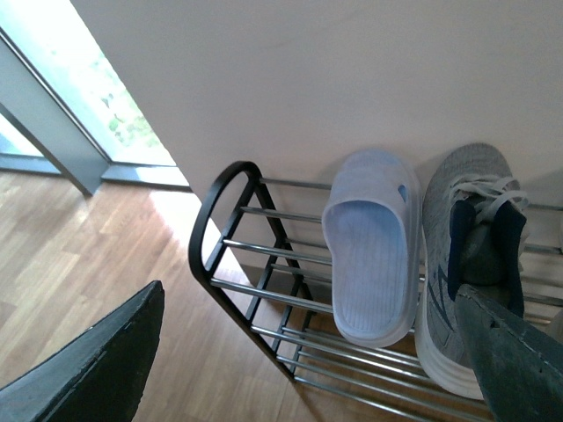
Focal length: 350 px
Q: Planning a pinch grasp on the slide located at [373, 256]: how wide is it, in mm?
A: roughly 95 millimetres
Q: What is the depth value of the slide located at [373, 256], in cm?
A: Estimated at 37.4 centimetres.
